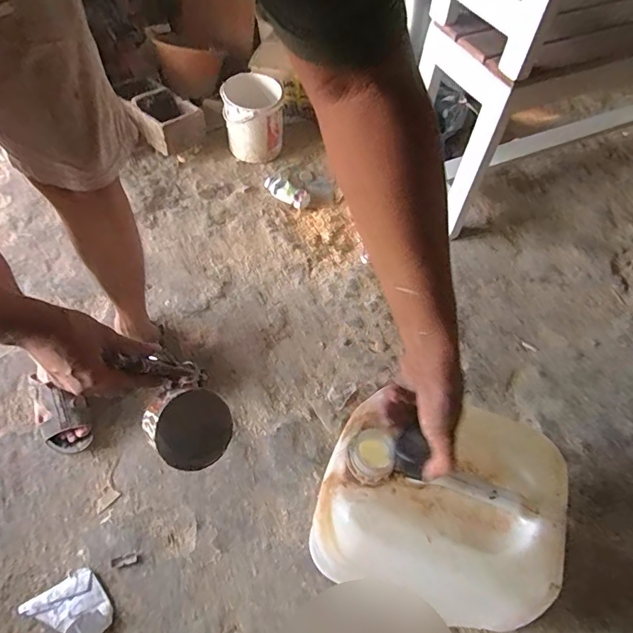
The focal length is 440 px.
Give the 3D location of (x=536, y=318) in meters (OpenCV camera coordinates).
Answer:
(0.568, 0.006, 1.127)

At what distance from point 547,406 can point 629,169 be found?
3.312 ft

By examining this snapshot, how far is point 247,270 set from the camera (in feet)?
3.942

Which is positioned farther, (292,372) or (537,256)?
(537,256)

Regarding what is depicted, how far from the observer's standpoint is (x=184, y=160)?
1.403 meters

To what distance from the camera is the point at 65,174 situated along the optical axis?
1.785ft

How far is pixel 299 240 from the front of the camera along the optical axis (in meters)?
1.278

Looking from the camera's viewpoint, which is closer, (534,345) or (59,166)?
(59,166)

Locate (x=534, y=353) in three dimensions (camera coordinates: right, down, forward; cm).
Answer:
(54.0, 9.2, 107.7)

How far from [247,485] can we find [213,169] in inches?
39.09

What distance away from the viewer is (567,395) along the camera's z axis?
1.023 m

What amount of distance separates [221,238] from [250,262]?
0.123 metres

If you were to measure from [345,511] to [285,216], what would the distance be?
1.005 metres

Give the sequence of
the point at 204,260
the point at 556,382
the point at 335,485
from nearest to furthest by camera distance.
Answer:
the point at 335,485 → the point at 556,382 → the point at 204,260

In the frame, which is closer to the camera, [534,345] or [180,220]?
[534,345]

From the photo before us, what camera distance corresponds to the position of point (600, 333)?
1110 mm

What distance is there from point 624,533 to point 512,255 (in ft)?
2.358

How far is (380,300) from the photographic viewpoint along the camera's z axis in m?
1.157

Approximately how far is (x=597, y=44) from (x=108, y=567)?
1.558m

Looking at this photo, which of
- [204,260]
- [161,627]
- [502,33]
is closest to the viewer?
[161,627]

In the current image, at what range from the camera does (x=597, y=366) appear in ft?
3.477

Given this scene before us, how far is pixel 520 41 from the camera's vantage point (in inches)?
32.33

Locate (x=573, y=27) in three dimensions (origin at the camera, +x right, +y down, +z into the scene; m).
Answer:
(0.644, -0.726, 1.093)
